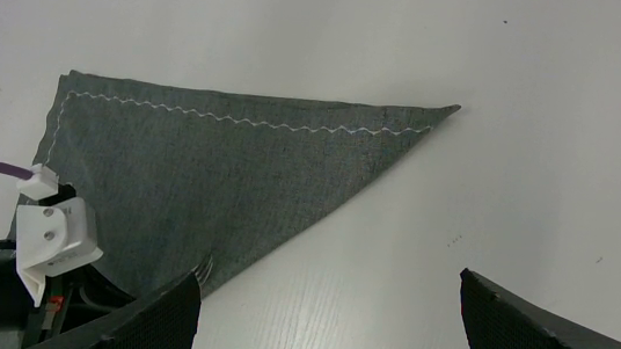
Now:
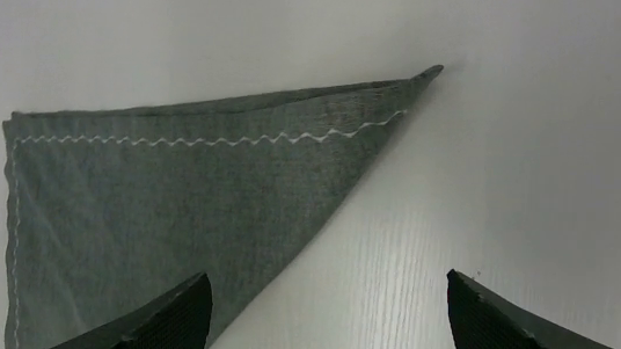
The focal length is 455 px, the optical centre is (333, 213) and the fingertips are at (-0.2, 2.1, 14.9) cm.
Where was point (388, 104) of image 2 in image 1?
[426, 119]
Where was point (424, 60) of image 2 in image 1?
[443, 100]
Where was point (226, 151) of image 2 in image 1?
[286, 134]
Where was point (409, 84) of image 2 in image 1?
[439, 111]
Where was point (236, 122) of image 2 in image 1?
[300, 115]
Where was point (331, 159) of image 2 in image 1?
[378, 147]
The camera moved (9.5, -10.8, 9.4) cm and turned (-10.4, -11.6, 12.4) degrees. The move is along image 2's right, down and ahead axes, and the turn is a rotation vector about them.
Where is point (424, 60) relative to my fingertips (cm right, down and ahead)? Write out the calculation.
Match in image 1: (443, 100)
Lens distortion: small
Corrected for the turn = (443, 100) rotated by (10.4, 11.6, -12.4) degrees = (517, -40)
Shift in y = -40 - 60 = -100 px
Pixels from centre = -40 - 213 = -253 px
Depth = (focal length * move down - pixels from centre * move ahead) / shift = (455 * (-10.8) - (-253) * 9.4) / (-100) = (-4914 - (-2378.2)) / (-100) = -2535.8 / (-100) = 25.4 cm
Right of the camera = (x - centre x) * depth / focal length = (424 - 333) * 25.4 / 455 = 5.1 cm
Down from the camera = (y - centre y) * depth / focal length = (60 - 213) * 25.4 / 455 = -8.5 cm
Offset = (right, down, depth) - fingertips = (5.1, -8.5, 25.4) - (-0.2, 2.1, 14.9) = (5.3, -10.6, 10.5) cm
Between the fingers? no
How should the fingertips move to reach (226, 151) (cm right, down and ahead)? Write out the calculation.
Match in image 1: (286, 134)
Lens distortion: small
Corrected for the turn = (286, 134) rotated by (10.4, 11.6, -12.4) degrees = (352, 49)
Shift in x = 352 - 226 = 126 px
Pixels from centre = 352 - 333 = 19 px
Depth = (focal length * move right - pixels from centre * move ahead) / shift = (455 * 9.5 - 19 * 9.4) / 126 = (4322.5 - 178.6) / 126 = 4143.9 / 126 = 32.9 cm
Right of the camera = (x - centre x) * depth / focal length = (226 - 333) * 32.9 / 455 = -7.7 cm
Down from the camera = (y - centre y) * depth / focal length = (151 - 213) * 32.9 / 455 = -4.5 cm
Offset = (right, down, depth) - fingertips = (-7.7, -4.5, 32.9) - (-0.2, 2.1, 14.9) = (-7.5, -6.6, 18.0) cm
Between the fingers? no
